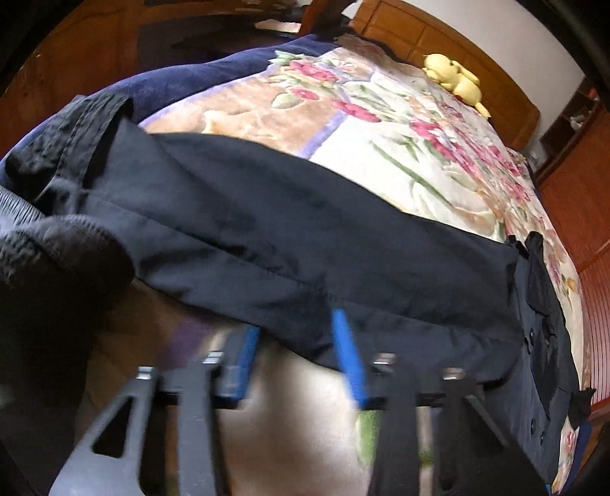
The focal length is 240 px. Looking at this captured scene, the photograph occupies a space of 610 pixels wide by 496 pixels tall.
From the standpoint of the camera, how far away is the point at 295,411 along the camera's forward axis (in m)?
0.09

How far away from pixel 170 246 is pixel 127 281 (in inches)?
1.05

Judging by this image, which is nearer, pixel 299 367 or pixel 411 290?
pixel 299 367

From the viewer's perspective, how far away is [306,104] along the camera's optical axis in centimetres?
24.0

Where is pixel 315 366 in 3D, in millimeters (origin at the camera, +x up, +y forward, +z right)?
(-51, 102, 8)

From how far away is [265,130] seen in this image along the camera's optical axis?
0.602 feet

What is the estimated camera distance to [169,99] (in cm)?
17.0

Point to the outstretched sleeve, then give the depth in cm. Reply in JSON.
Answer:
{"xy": [267, 229], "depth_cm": 11.6}

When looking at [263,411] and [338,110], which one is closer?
[263,411]

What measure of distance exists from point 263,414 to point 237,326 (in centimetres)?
4.2

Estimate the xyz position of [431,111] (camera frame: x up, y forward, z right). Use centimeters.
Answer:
(41.0, 49.2, 37.4)

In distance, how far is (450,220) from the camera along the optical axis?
20.8cm

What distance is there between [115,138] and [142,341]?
0.13 meters

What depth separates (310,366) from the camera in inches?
3.98

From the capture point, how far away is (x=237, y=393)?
0.199ft

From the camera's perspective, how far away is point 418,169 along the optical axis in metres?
0.24

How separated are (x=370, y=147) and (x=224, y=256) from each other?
20.2cm

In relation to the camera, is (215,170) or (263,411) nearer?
(263,411)
